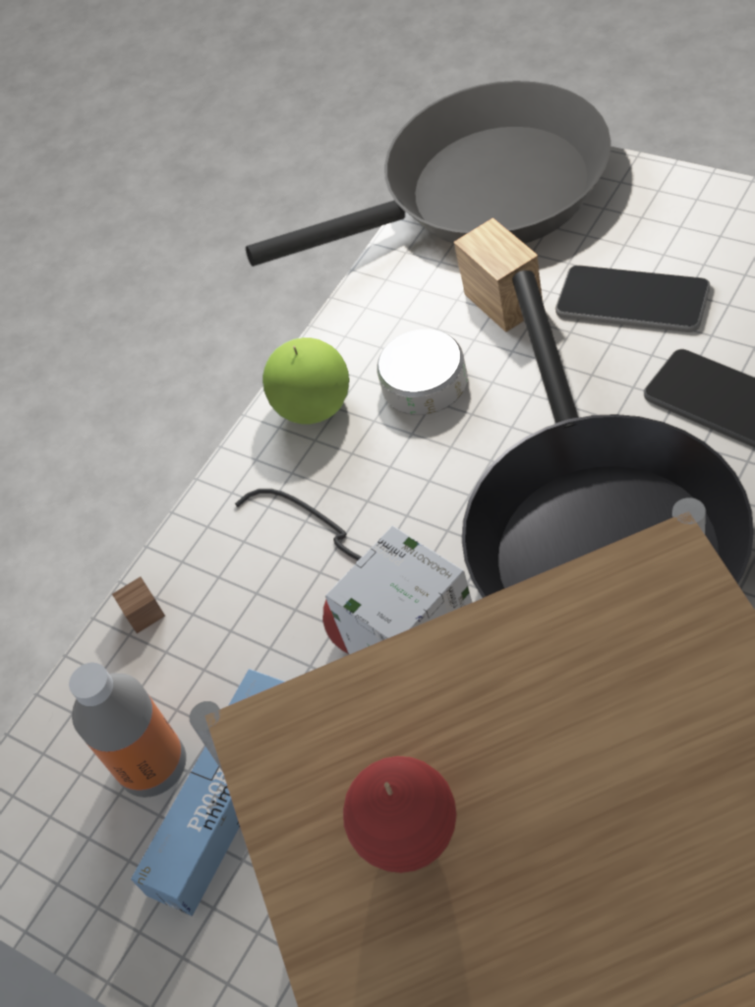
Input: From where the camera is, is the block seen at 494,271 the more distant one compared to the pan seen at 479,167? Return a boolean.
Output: false
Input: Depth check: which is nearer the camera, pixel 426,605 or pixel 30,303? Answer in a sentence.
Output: In the comparison between pixel 426,605 and pixel 30,303, the closer to the camera is pixel 426,605.
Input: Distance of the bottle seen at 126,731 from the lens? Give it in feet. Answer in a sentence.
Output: From the look of it, the bottle seen at 126,731 is 3.3 ft from the camera.
